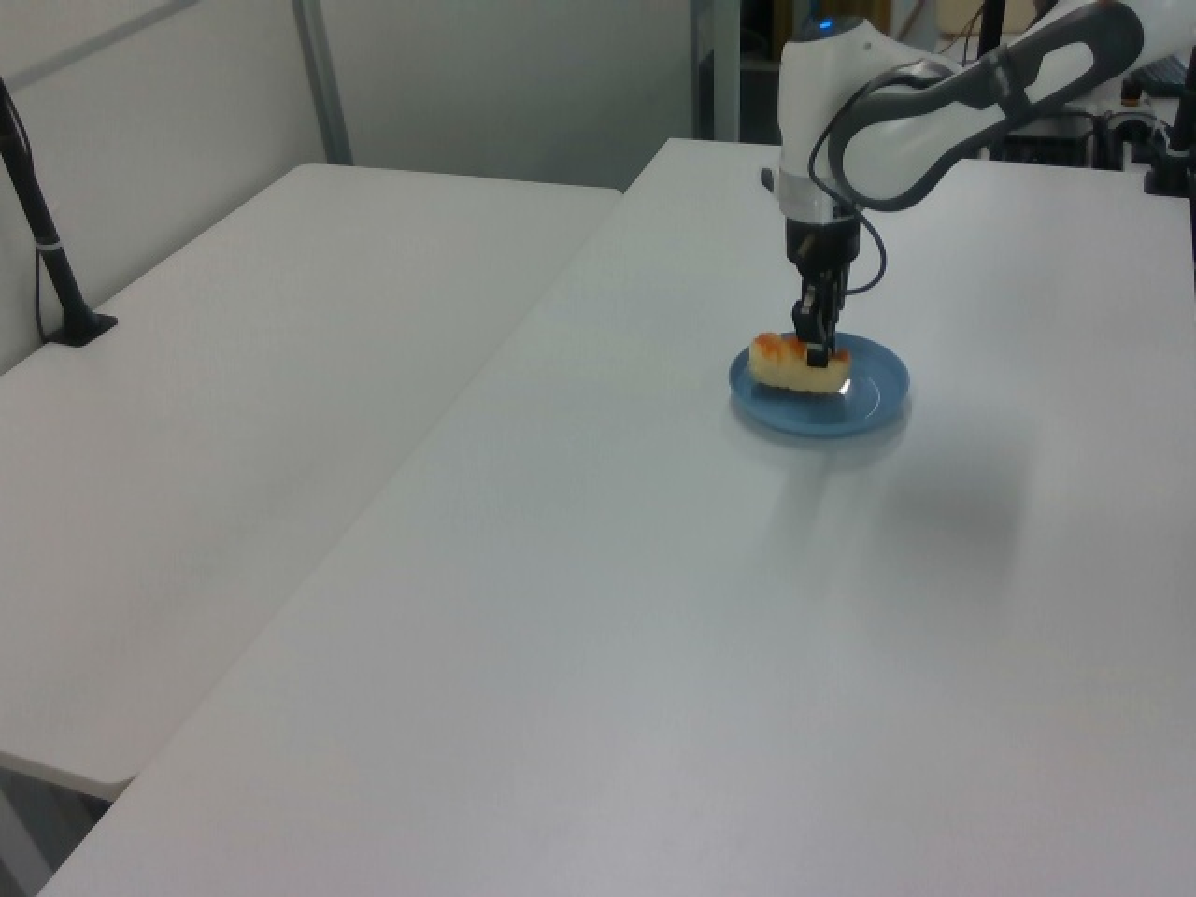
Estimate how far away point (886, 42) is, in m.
1.026
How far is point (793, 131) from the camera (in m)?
1.074
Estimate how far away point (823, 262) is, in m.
1.146
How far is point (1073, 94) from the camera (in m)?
0.891
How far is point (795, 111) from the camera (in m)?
1.060
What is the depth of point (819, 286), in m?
1.159
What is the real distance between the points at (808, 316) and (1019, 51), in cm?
34.3
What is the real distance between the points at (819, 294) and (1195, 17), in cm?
41.4
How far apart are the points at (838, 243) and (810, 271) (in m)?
0.040
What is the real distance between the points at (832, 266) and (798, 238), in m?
0.044
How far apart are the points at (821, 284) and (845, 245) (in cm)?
4.6
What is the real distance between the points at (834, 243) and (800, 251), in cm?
3.5
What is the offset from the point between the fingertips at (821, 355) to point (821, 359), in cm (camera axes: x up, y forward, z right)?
-0.6, -2.7, -0.5
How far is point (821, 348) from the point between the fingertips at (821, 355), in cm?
3.7
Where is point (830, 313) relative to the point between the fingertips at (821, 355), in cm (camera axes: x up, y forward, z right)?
4.0, -6.4, -0.3
